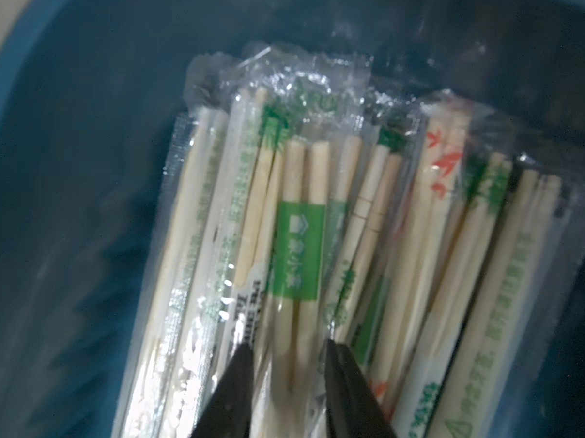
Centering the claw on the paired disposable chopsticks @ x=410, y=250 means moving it 0.04 m to the right and 0.03 m up.
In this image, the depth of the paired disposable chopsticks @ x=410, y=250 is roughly 0.10 m.
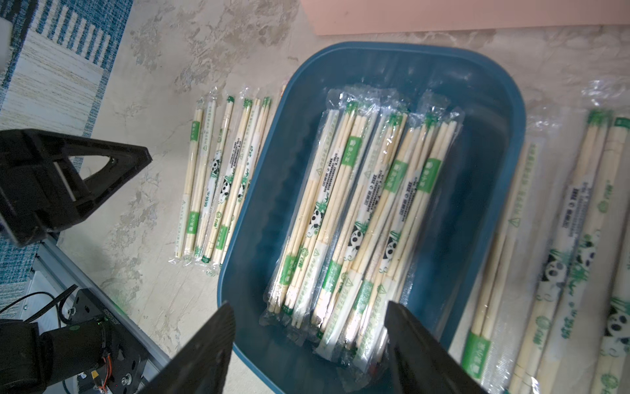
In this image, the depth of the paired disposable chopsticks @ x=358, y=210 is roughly 0.21 m.
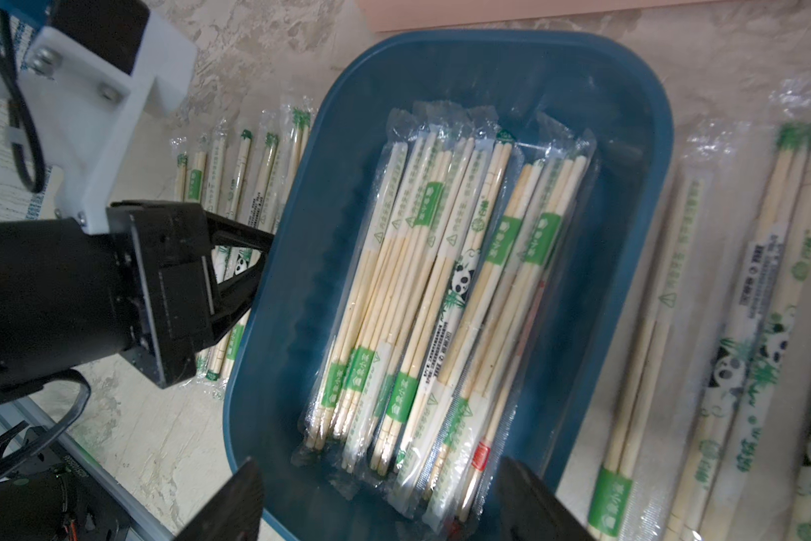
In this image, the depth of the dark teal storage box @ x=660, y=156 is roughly 0.12 m.
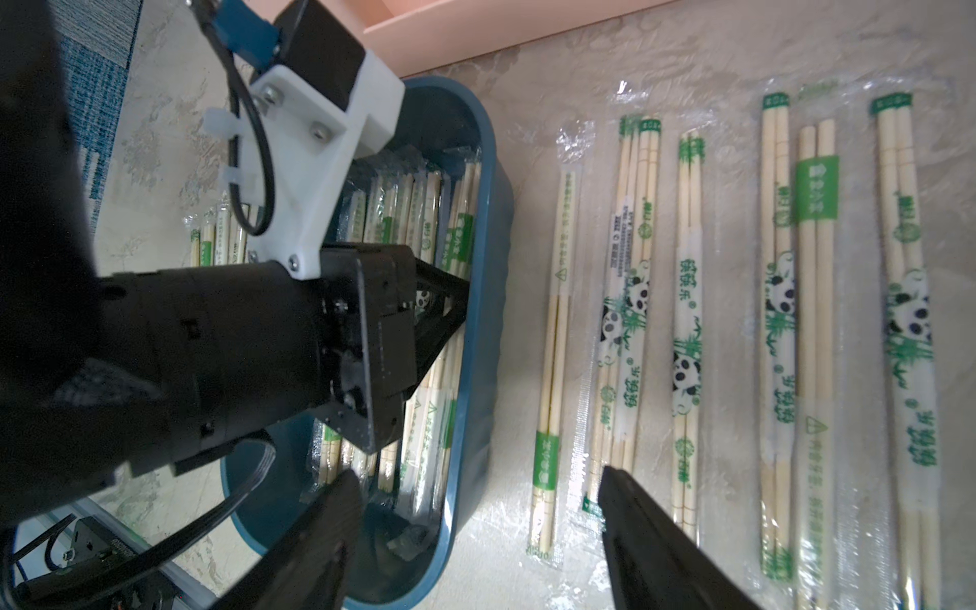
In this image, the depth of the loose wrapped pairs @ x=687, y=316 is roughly 0.17 m.
